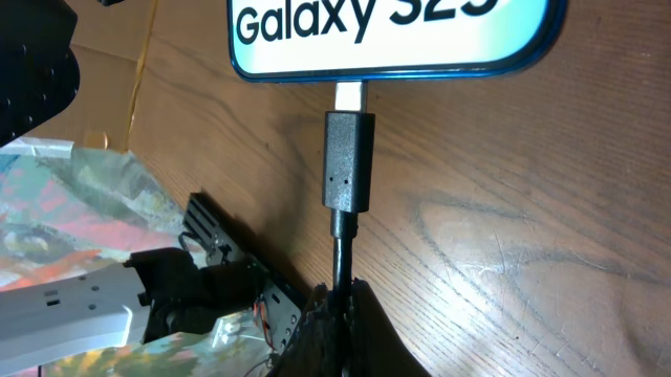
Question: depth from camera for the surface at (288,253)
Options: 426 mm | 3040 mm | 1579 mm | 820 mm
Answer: 426 mm

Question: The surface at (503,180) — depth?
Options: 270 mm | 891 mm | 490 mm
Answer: 270 mm

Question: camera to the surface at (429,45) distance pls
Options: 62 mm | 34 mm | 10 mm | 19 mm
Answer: 62 mm

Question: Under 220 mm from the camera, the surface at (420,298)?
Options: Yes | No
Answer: No

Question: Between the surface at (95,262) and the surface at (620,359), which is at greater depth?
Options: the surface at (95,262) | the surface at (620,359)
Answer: the surface at (95,262)

